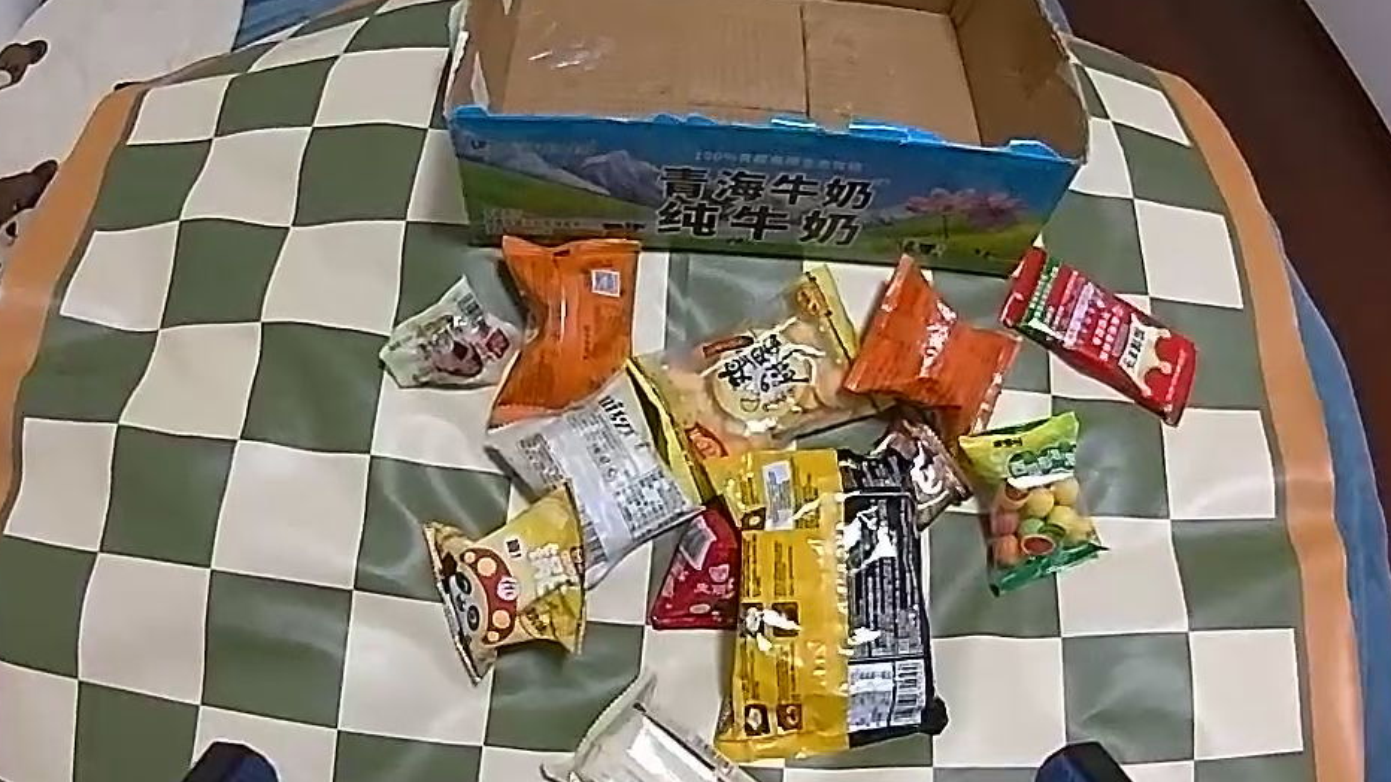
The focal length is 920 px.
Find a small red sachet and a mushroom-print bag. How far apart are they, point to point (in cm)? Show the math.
Small red sachet: pixel (699, 575), depth ~ 39.7 cm
Mushroom-print bag: pixel (505, 590), depth ~ 38.5 cm
Offset in the image plane ~ 8.3 cm
Depth offset = 39.7 - 38.5 = 1.2 cm
Straight-line distance = sqrt(offset in the image plane**2 + depth offset**2) = sqrt(8.3**2 + 1.2**2) = 8.4 cm
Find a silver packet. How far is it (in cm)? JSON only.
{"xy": [594, 478], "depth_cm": 40.1}
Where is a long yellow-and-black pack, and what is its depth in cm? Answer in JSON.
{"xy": [826, 605], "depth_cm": 38.6}
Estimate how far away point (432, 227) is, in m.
0.434
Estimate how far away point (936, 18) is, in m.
0.501
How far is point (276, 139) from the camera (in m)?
0.459
